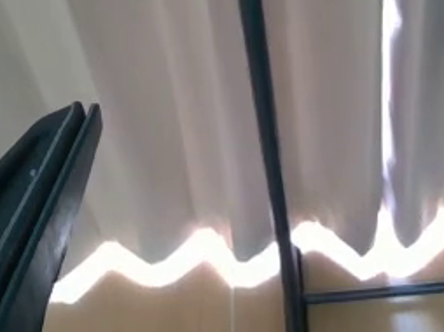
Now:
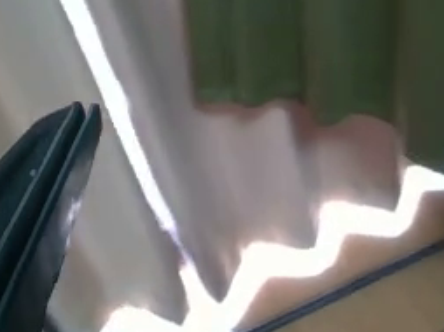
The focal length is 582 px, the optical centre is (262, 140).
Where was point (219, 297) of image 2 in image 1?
[406, 243]
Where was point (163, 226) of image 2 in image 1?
[383, 157]
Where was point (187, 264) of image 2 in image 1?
[388, 202]
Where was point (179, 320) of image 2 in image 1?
[361, 251]
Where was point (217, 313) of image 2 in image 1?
[399, 256]
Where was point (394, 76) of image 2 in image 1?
out of view
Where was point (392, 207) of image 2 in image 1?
out of view
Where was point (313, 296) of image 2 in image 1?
out of view
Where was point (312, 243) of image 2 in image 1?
out of view
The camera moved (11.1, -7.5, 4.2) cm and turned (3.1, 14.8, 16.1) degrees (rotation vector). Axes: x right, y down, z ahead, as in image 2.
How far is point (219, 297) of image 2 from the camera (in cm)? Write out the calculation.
Same point in image 1: (406, 243)
Lens distortion: small
With the camera's turn undone = (406, 243) rotated by (-3.1, -14.8, -16.1) degrees = (282, 249)
Disparity in x = 282 - 219 = 63 px
Pixels from centre = 282 - 262 = 20 px
Depth = (focal length × move right - pixels from centre × move ahead) / disparity = (582 × 11.1 - 20 × 4.2) / 63 = (6460.2 - 84) / 63 = 6376.2 / 63 = 101.2 cm
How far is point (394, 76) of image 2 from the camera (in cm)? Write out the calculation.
Same point in image 1: out of view, so can't triangulate
Depth ≈ 63.0 cm
